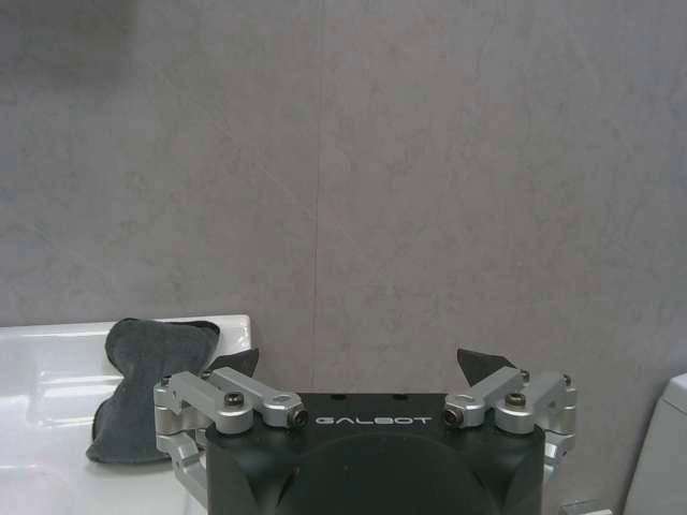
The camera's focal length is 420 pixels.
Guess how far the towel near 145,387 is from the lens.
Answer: about 376 millimetres
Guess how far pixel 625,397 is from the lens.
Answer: about 697 millimetres
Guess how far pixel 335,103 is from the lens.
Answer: about 453 millimetres
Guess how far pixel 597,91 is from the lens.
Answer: about 515 millimetres
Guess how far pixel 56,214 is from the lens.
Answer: about 424 millimetres
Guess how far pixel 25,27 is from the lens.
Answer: about 372 millimetres
